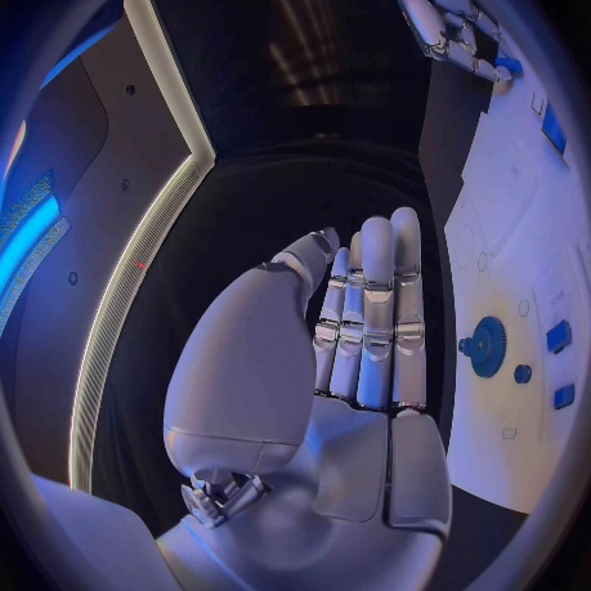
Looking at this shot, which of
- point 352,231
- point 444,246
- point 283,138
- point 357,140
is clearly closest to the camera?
point 444,246

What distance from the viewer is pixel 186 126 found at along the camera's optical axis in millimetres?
1217

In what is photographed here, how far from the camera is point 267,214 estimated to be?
0.856 m

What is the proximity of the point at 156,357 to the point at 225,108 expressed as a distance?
1.664 metres

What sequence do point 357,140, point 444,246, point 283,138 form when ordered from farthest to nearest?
point 283,138 > point 357,140 > point 444,246

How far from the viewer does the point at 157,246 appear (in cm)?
115.2

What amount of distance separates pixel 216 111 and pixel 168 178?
0.679m

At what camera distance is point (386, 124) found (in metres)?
0.775

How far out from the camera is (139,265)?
1.038m

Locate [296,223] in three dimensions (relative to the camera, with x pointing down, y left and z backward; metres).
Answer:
(-0.263, -0.006, -0.766)

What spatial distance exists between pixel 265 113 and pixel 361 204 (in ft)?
3.397

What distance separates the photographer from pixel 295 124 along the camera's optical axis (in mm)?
1038

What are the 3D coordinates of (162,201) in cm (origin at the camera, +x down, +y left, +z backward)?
(-65.6, 116.1, -117.6)

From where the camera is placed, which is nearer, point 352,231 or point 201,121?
point 352,231

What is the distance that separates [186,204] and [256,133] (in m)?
0.798

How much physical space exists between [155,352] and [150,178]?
121.7 cm

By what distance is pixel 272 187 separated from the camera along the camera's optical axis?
93.1cm

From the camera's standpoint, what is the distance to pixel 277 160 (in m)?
1.038

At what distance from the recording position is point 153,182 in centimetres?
110.6

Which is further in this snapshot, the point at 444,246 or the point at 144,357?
the point at 144,357

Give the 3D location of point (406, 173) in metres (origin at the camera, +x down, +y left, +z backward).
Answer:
(-0.500, -0.568, -0.701)

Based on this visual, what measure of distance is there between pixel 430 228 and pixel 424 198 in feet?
0.500

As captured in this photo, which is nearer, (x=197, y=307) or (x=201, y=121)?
(x=197, y=307)
